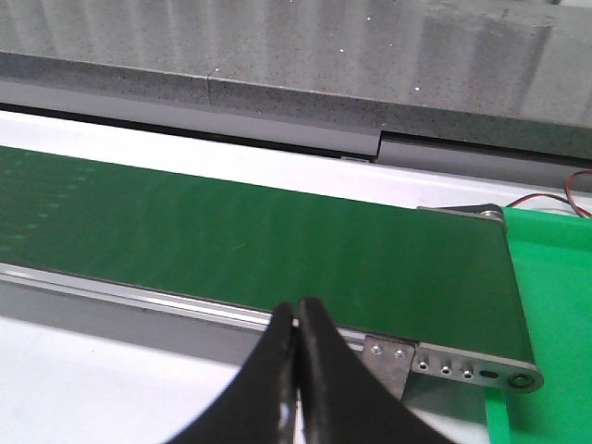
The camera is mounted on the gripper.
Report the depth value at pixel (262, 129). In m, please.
Approx. 0.619 meters.
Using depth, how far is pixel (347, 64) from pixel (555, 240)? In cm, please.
Approx. 34.4 centimeters.
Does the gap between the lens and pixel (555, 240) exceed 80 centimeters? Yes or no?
No.
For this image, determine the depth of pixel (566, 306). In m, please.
Approx. 0.425 meters.
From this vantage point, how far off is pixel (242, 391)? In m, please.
Approx. 0.074 meters.
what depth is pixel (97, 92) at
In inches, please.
Approx. 24.4 inches.
